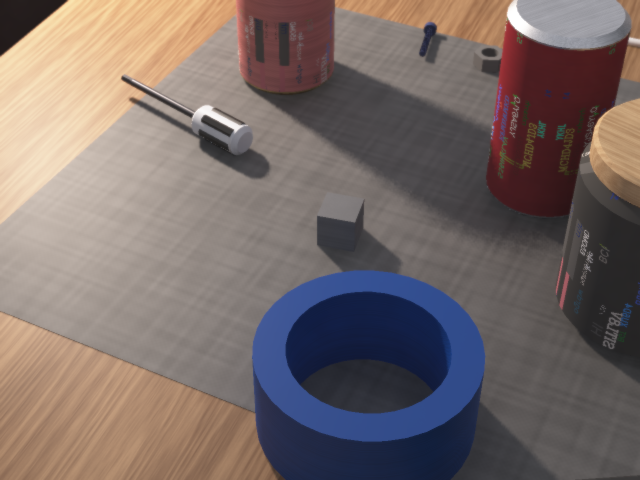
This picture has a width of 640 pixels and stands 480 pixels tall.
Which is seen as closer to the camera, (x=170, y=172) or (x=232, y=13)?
(x=170, y=172)

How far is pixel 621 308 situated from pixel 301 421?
0.18 m

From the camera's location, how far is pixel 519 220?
64.0 cm

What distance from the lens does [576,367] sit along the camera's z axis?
0.55 m

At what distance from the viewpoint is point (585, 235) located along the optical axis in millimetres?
532

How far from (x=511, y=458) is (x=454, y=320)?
70mm

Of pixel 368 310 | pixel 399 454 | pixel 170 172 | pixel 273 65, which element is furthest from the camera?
pixel 273 65

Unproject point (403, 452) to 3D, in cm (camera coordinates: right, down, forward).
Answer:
(3.6, 9.1, 46.3)

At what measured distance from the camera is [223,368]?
1.806 feet

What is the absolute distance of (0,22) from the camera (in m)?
1.00

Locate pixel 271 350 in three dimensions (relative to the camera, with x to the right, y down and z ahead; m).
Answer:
(-0.022, 0.050, 0.495)

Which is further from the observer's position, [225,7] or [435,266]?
[225,7]

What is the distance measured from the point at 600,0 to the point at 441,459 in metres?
0.27

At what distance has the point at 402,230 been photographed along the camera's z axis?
0.63m

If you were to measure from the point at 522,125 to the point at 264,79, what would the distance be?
0.663 feet

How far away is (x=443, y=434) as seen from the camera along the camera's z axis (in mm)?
468

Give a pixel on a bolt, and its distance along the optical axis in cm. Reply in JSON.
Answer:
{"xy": [428, 32], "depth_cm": 78.9}

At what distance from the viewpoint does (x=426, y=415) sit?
466mm

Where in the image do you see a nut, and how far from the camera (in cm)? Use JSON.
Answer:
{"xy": [488, 58], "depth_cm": 75.6}
